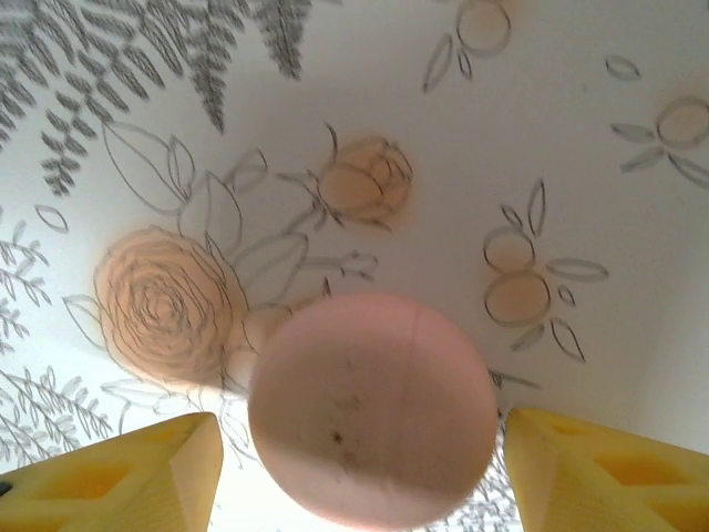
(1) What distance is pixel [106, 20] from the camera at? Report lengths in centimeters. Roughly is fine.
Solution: ~9 cm
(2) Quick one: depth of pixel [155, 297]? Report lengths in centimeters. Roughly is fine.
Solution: ~10 cm
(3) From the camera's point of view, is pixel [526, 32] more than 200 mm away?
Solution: Nope
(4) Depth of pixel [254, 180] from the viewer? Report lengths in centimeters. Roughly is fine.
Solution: ~9 cm
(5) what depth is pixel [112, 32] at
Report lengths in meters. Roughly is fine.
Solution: ~0.09 m
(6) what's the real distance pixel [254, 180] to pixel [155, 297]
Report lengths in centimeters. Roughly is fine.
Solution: ~4 cm
